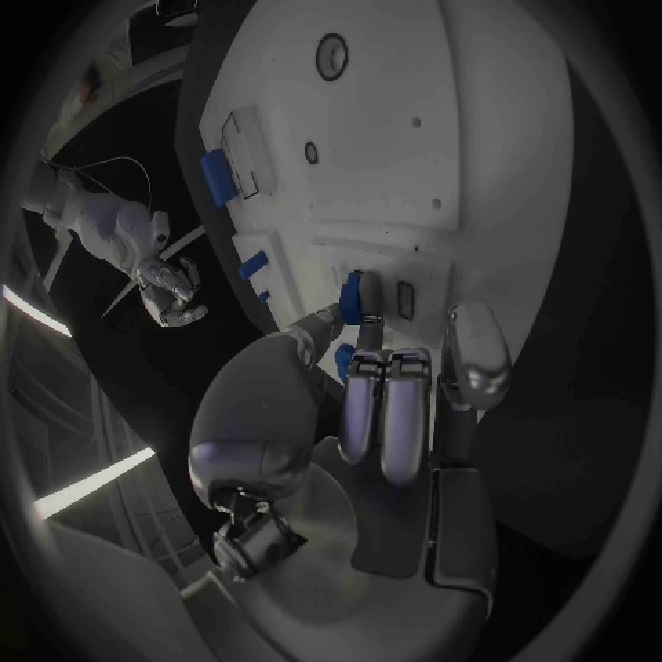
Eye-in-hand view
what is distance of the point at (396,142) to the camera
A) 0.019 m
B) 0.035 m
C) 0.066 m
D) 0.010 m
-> C)
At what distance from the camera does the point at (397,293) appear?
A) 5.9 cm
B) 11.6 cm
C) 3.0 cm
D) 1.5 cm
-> B)
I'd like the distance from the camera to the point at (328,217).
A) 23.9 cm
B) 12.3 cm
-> B)
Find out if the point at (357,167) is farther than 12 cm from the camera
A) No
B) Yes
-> A)
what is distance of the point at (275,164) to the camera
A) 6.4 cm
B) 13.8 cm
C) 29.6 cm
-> B)
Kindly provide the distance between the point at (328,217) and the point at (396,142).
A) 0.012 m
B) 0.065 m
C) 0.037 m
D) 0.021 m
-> B)
